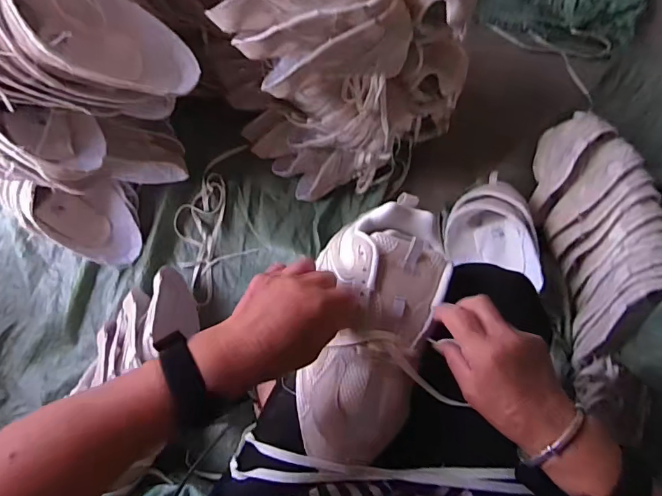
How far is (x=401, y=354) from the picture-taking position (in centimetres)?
41.8

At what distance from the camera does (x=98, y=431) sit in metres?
0.293

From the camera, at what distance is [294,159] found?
36.07 inches

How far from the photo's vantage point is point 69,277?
902 millimetres

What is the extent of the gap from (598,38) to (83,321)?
4.354ft

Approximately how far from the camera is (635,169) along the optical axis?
825 millimetres

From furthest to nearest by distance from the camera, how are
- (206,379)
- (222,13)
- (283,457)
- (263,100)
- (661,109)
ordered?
(661,109), (263,100), (222,13), (283,457), (206,379)

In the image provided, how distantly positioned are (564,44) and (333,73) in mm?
755

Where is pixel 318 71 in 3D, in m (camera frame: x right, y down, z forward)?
(-0.017, -0.248, 0.635)

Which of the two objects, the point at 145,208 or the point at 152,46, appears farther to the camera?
the point at 145,208

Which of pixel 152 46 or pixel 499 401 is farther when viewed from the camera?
pixel 152 46

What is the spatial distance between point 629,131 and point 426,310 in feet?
3.272

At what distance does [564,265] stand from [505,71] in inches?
21.64

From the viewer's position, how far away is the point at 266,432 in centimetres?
48.3

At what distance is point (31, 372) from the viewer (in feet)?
2.779

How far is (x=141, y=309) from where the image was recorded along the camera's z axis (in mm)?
763

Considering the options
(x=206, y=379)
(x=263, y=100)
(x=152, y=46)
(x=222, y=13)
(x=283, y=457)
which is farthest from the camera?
(x=263, y=100)

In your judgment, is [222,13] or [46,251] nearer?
[222,13]

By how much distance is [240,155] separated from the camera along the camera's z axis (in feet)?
3.205

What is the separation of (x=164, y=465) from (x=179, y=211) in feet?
1.574

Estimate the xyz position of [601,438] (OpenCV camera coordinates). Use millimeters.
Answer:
(201, 142, 336)

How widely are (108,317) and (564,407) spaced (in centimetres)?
79.2

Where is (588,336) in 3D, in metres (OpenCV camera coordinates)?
(0.450, 0.155, 0.788)
